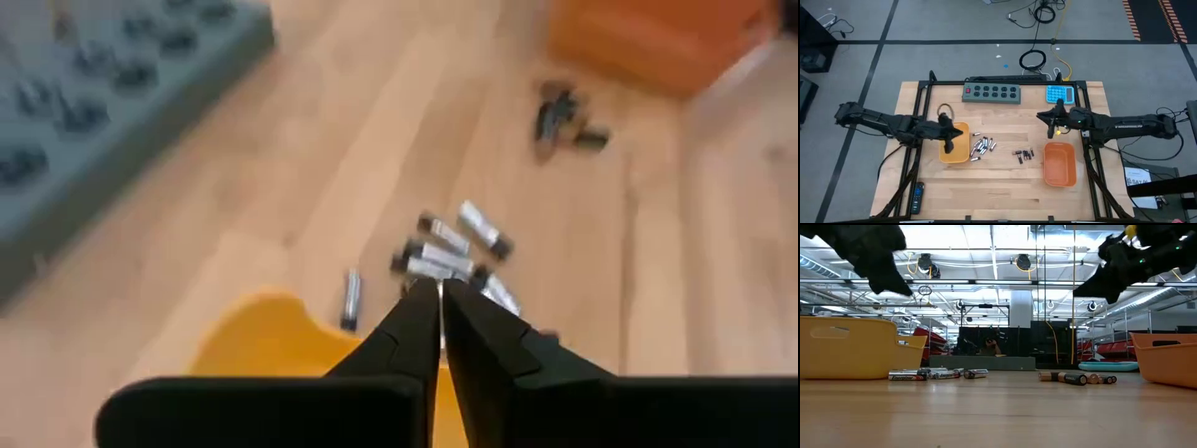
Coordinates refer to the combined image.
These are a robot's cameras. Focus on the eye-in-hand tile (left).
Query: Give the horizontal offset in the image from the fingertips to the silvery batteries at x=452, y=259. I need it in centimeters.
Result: 2 centimeters to the right, roughly.
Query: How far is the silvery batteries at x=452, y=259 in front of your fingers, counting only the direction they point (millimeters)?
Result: 159 millimeters more.
